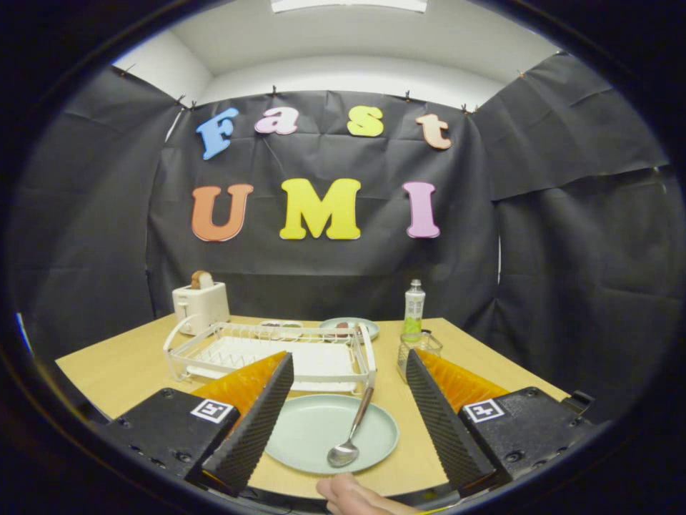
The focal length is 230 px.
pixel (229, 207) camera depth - 92cm.
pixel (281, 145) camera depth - 94cm.
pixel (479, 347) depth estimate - 52cm.
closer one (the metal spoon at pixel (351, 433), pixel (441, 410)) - Pixel (441, 410).
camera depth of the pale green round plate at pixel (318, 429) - 24cm.
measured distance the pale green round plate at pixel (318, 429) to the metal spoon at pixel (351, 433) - 5cm.
